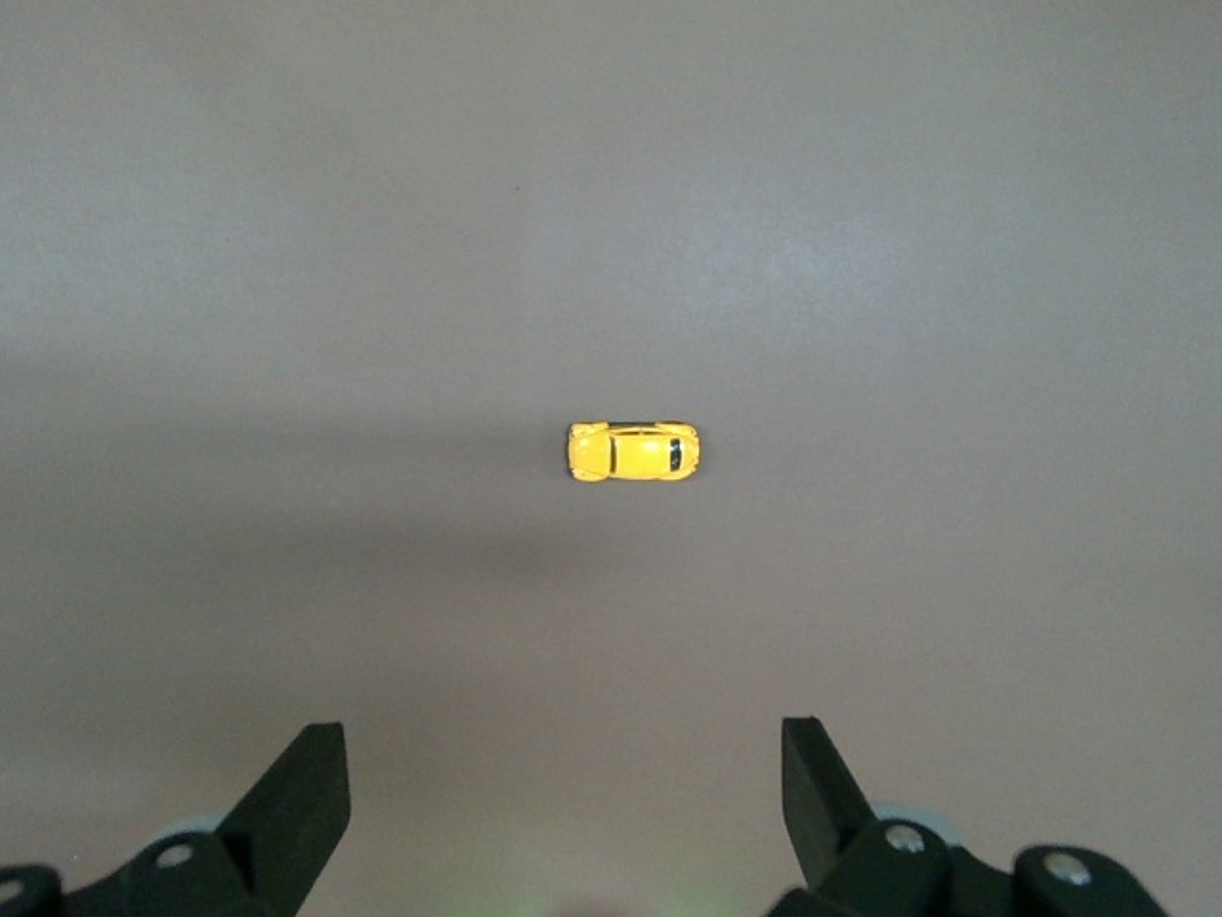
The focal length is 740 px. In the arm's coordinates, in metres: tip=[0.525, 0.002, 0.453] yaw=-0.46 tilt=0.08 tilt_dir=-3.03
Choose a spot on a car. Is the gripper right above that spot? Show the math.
Car: at (631, 451)
Where the gripper would land: (631, 451)
Gap right in the image ≈ 0.000 m
Gap up in the image ≈ 0.000 m
Image right, in the arm's axes = (cos(yaw), sin(yaw)) = (cos(-0.46), sin(-0.46)) = (0.896, -0.444)
Image up, in the arm's axes = (-sin(yaw), cos(yaw)) = (0.444, 0.896)
Move = gap right * image right + gap up * image up = 0.000 * (0.896, -0.444) + 0.000 * (0.444, 0.896) = (0.000, 0.000) m
New position = tip + move = (0.525, 0.002) + (0.000, 0.000) = (0.525, 0.002) m
Distance to move = sqrt(0.000^2 + 0.000^2) = 0.000 m
Lined up (within 0.02 m)? 0.000 < 0.02, so yes
